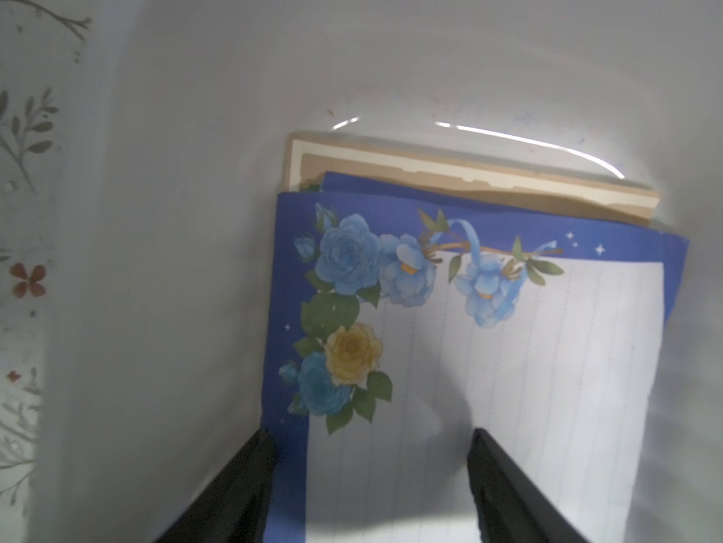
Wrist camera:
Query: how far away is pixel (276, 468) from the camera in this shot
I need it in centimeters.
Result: That's 9.1 cm.
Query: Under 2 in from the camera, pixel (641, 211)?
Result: nope
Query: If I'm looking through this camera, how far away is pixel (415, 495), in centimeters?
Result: I'd say 9.5 cm.
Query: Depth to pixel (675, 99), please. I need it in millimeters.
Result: Roughly 92 mm.
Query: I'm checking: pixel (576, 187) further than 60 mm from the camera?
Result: yep
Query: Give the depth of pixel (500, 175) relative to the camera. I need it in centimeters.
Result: I'd say 9.3 cm.
